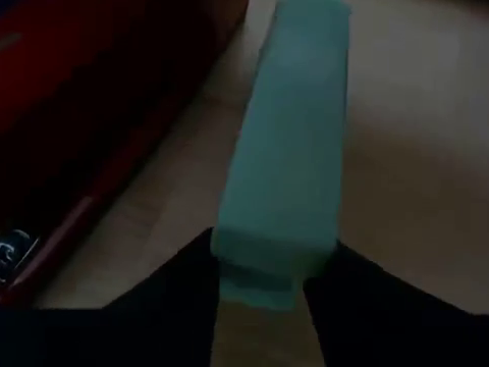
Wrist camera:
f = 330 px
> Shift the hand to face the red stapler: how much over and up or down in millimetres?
69 mm left; 38 mm up
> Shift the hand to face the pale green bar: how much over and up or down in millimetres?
5 mm right; 29 mm up
